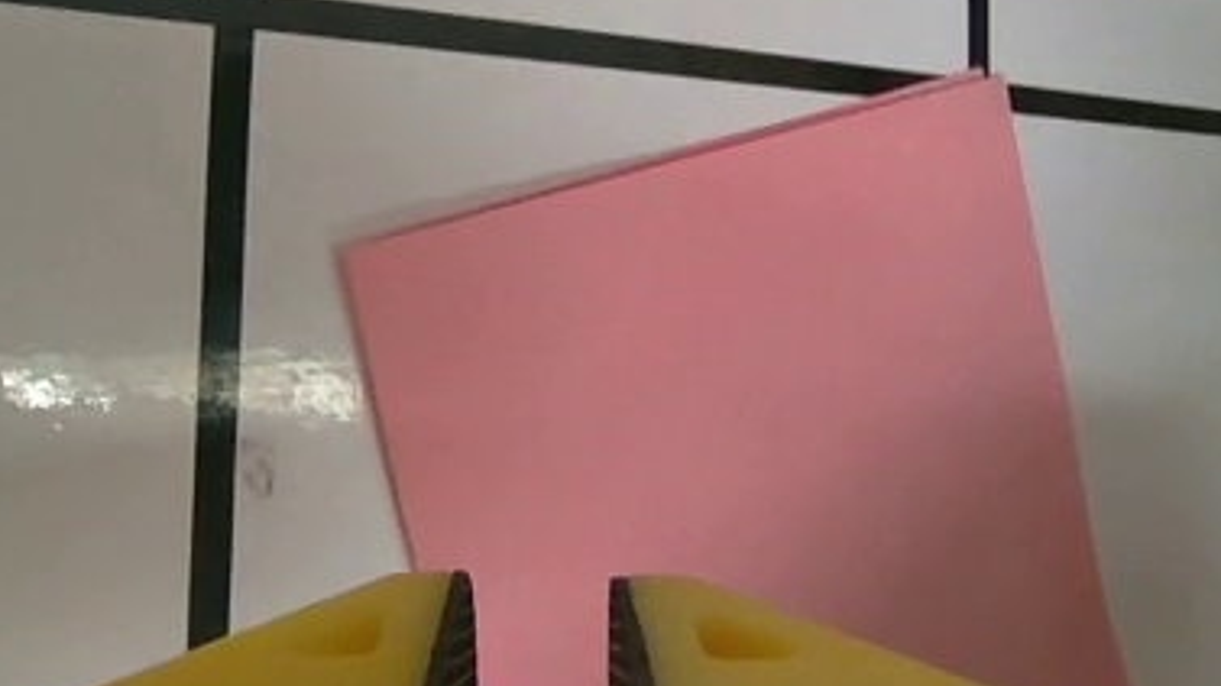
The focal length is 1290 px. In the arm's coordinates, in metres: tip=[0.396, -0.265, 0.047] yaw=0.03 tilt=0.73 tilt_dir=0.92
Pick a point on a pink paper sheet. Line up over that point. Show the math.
Pink paper sheet: pixel (759, 367)
Where the gripper would land: (351, 539)
Error right in the image ≈ 0.050 m
Error up in the image ≈ 0.015 m
Image right, in the arm's axes = (cos(yaw), sin(yaw)) = (cos(0.03), sin(0.03)) = (1.000, 0.030)
Image up, in the arm's axes = (-sin(yaw), cos(yaw)) = (-0.030, 1.000)
Move = error right * image right + error up * image up = 0.050 * (1.000, 0.030) + 0.015 * (-0.030, 1.000) = (0.050, 0.017) m
Target = tip + move = (0.396, -0.265) + (0.050, 0.017) = (0.446, -0.248) m
Distance to move = sqrt(0.050^2 + 0.017^2) = 0.053 m
Lined up before moving (within 0.02 m)? 0.053 >= 0.02, so no
